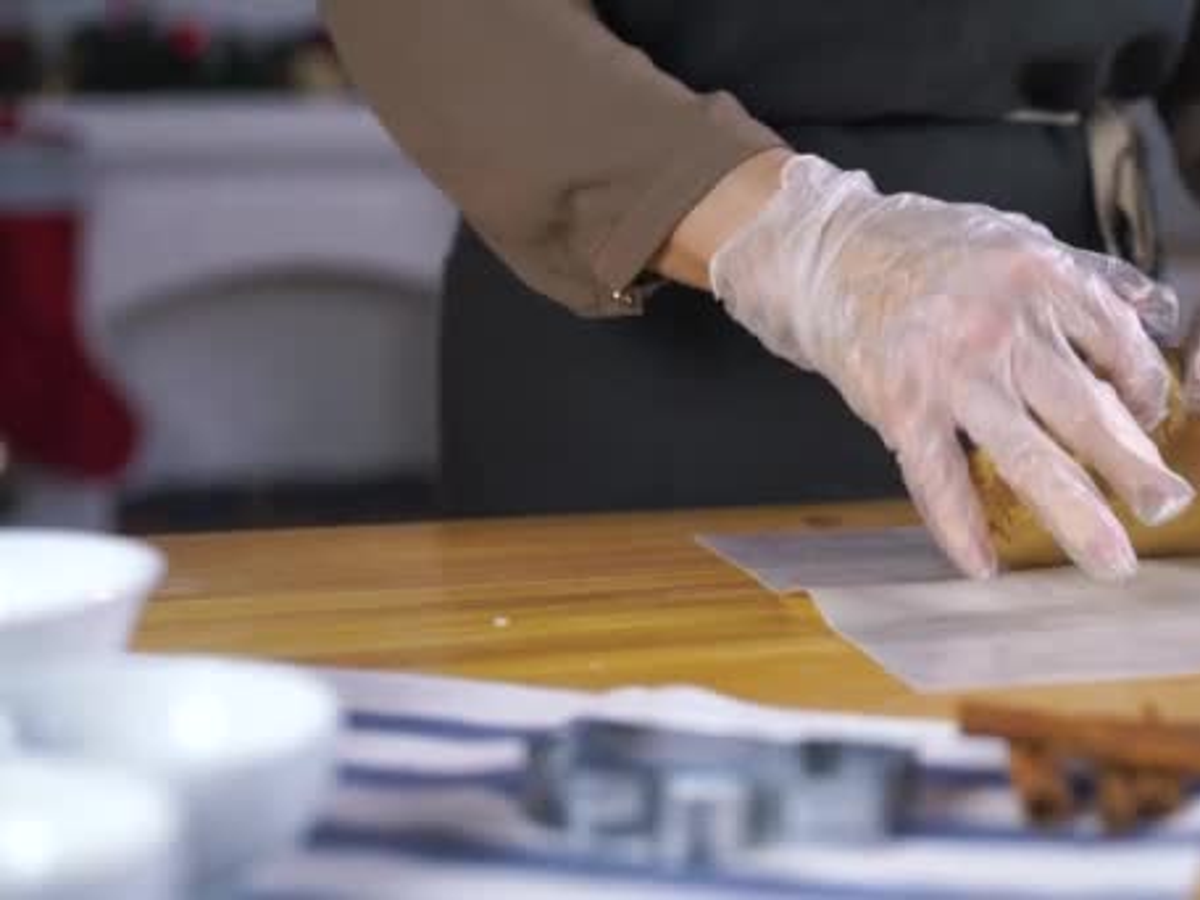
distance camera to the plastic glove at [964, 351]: 1.012 metres.
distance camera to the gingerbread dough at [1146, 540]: 1.091 metres.
